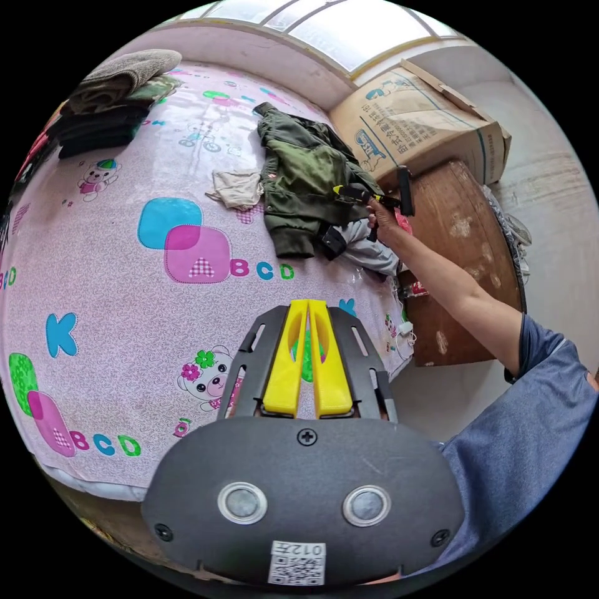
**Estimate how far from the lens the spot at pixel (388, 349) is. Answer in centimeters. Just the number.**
75.4

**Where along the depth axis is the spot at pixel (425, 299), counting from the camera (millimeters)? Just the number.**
896

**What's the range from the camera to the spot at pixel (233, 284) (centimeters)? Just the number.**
39.0

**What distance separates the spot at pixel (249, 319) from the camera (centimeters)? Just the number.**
40.1

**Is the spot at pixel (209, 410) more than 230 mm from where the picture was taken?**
yes

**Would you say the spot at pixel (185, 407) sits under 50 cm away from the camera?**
yes

